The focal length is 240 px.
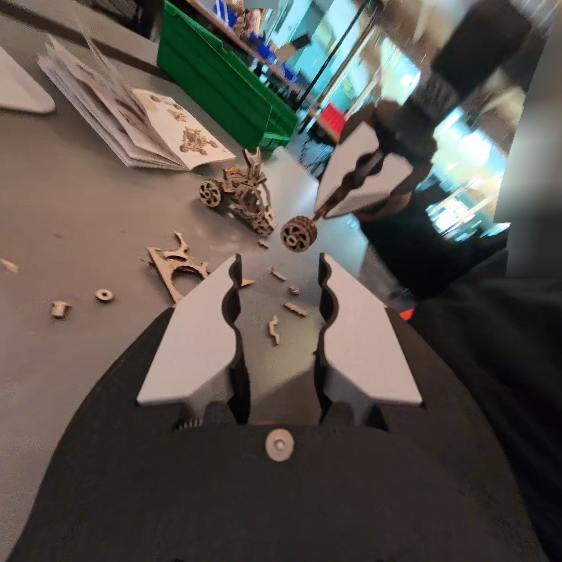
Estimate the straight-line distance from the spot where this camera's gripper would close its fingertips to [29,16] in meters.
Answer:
0.509

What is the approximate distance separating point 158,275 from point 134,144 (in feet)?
0.569

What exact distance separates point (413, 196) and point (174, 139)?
0.339 m

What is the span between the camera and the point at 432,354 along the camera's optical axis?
0.240 ft

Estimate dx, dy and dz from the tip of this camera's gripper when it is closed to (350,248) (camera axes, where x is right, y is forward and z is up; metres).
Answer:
(0.166, 0.411, 0.062)

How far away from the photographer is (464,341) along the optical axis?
8.02 inches

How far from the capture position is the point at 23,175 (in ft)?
0.594

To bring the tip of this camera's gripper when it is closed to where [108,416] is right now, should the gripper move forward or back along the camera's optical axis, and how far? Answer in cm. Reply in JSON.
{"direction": "back", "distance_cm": 9.4}

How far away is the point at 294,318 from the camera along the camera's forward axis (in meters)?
0.276

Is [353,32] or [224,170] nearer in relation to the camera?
[224,170]

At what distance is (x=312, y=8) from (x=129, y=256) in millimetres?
6676

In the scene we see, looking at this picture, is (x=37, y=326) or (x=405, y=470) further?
(x=37, y=326)

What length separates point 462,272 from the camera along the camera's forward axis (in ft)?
1.186

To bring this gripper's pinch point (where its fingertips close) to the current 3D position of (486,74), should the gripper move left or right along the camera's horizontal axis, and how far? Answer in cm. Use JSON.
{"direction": "right", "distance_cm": 15.3}

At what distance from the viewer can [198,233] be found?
0.866 feet

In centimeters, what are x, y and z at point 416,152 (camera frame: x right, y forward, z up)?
(12.3, 21.5, 11.7)

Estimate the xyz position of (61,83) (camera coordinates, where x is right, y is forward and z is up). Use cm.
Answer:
(-24.7, 26.4, 22.1)

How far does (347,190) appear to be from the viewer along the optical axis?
199 millimetres

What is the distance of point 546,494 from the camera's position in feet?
0.412

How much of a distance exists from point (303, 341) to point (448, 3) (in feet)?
15.767

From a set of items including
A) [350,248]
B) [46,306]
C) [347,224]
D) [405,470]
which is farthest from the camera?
[347,224]

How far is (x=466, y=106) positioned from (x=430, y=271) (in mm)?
6175

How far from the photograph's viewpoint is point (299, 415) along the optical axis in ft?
0.659

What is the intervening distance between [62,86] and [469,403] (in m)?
0.436

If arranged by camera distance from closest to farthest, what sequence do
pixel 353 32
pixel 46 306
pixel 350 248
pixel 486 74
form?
pixel 46 306, pixel 486 74, pixel 350 248, pixel 353 32

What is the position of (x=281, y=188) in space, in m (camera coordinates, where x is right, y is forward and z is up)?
(0.001, 0.526, 0.207)

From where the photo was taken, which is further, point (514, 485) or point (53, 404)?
point (53, 404)
